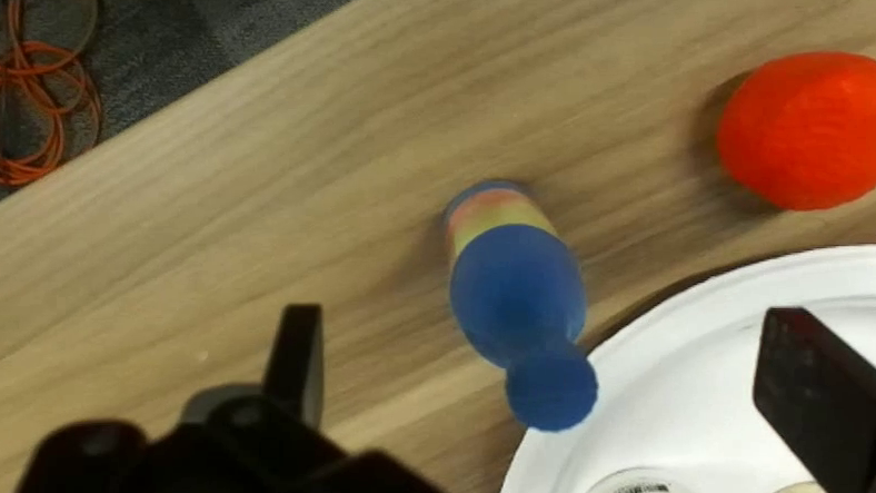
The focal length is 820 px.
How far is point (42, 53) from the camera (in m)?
1.315
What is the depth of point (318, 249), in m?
0.261
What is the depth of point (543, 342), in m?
0.167
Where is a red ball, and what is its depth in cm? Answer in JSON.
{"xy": [817, 109], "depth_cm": 20.3}
